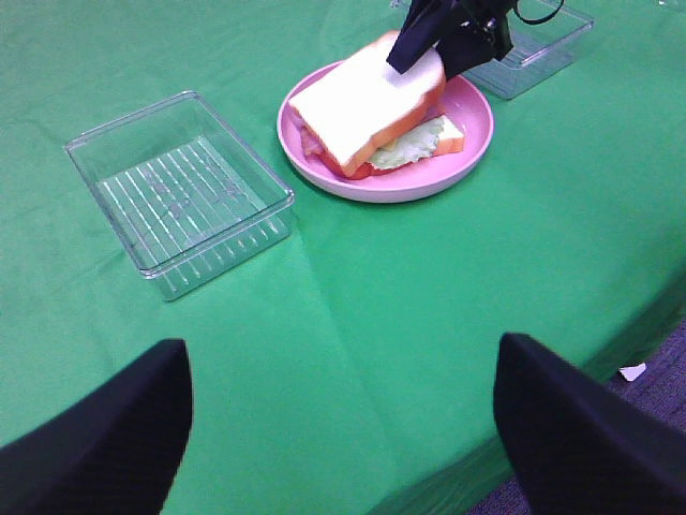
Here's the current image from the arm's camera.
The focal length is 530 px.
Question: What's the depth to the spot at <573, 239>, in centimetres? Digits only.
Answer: 45.5

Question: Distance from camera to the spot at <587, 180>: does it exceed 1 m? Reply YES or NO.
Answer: NO

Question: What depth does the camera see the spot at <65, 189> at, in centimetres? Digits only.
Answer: 51.7

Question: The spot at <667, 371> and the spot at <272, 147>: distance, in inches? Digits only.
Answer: 39.4

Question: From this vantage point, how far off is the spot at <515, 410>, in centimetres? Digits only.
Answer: 10.9

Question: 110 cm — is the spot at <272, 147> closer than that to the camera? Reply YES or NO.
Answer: YES

